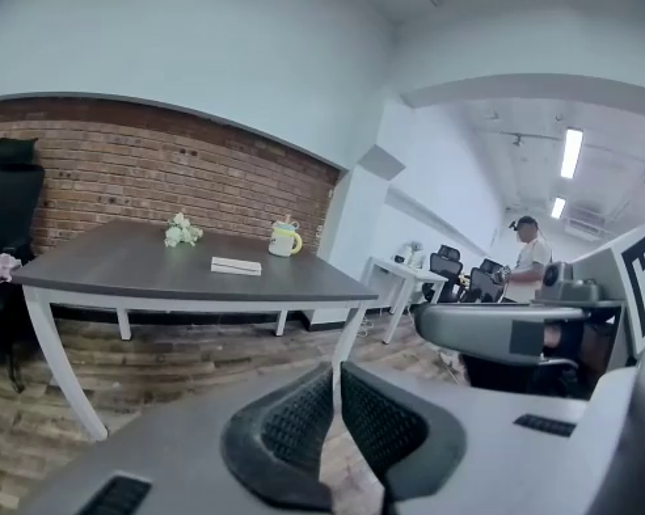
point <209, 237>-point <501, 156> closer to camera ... Point <209, 237>.
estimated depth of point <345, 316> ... 5.9 feet.
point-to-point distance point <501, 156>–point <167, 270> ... 15.6 feet.
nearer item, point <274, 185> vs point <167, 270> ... Point <167, 270>.
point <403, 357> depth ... 5.4 feet.
